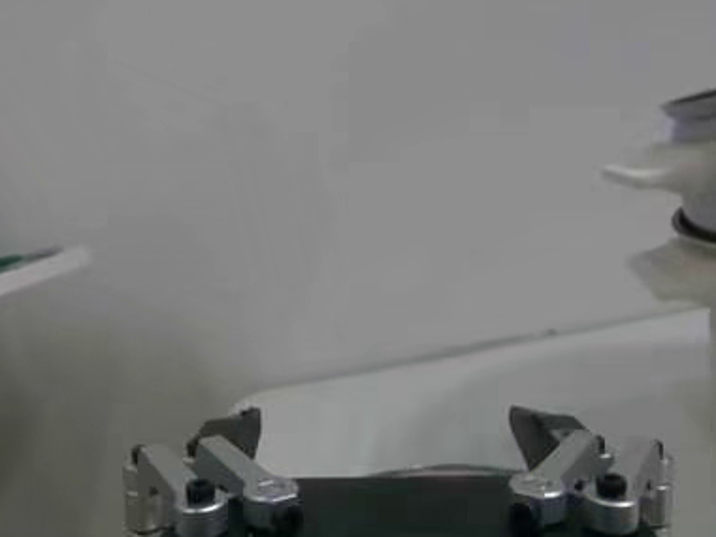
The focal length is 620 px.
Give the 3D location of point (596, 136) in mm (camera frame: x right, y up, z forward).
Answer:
(238, 131, 618)

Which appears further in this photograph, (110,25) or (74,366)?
(74,366)

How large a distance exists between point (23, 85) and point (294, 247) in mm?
358

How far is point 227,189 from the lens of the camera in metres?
0.685

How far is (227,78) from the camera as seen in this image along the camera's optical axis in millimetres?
658

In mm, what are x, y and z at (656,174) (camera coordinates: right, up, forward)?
(152, 48, 316)

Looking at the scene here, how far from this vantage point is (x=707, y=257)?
12.80 inches

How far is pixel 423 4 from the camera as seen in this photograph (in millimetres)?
615

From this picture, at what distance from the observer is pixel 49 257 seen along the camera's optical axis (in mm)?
583

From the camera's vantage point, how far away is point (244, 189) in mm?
682

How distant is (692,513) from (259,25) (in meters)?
0.569

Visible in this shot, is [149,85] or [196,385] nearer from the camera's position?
[149,85]

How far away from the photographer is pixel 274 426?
597 millimetres

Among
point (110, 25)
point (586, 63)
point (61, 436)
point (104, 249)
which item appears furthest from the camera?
point (61, 436)

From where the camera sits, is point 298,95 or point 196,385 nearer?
point 298,95

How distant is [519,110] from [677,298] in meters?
0.336

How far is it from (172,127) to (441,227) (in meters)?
0.314

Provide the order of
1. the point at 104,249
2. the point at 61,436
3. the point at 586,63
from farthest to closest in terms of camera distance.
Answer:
1. the point at 61,436
2. the point at 104,249
3. the point at 586,63

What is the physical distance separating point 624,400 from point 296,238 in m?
0.368

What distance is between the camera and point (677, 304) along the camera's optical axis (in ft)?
2.086

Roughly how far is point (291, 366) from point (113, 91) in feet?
1.198

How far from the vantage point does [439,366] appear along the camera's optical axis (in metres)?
0.649

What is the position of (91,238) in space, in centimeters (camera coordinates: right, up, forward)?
(-31.2, 3.5, 72.1)
